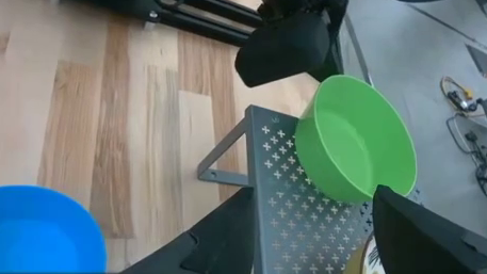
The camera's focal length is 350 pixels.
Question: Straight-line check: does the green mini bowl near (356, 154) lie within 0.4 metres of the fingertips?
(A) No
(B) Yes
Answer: B

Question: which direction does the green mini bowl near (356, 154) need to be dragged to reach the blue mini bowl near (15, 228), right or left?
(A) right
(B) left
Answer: B

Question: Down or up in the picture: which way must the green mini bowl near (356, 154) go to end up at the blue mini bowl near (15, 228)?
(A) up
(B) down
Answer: B

